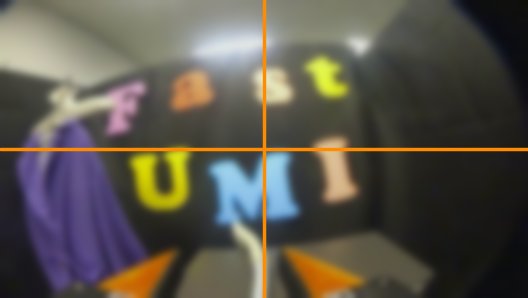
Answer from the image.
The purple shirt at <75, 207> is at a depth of 25.3 centimeters.
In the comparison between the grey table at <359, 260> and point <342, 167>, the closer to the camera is the grey table at <359, 260>.
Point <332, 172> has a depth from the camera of 76.4 centimeters.
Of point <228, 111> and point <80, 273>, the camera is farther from point <228, 111>.
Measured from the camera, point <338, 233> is 71.1 centimeters away.
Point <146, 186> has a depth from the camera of 83.1 centimeters.
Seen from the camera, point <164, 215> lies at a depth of 79.9 centimeters.
